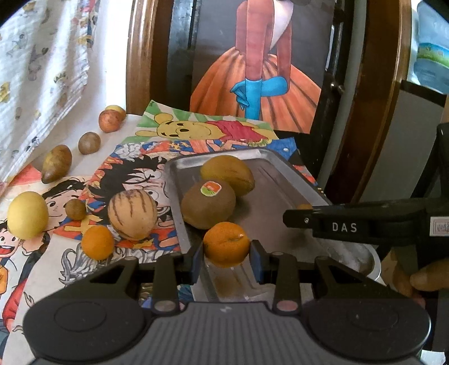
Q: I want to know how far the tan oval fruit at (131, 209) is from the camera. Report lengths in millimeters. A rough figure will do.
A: Depth: 177 millimeters.
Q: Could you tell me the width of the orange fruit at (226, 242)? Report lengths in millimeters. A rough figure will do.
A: Just about 34 millimeters.
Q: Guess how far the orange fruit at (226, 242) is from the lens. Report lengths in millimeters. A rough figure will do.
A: It's 146 millimeters away.
